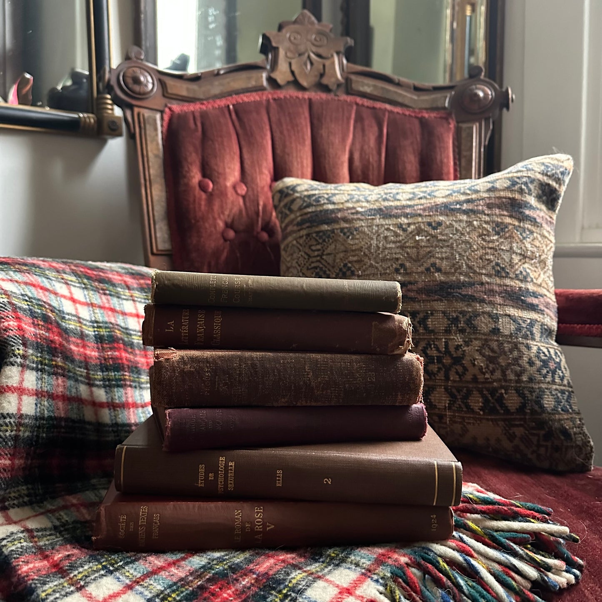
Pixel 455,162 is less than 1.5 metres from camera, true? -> Yes
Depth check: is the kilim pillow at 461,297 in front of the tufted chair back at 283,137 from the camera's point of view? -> Yes
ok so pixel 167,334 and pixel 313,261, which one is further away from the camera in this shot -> Pixel 313,261
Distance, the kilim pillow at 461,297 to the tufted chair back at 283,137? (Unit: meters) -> 0.360 metres
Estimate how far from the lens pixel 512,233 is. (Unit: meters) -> 0.849 metres
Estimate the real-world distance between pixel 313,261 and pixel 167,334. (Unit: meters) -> 0.246 metres
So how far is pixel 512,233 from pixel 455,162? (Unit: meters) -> 0.277 metres
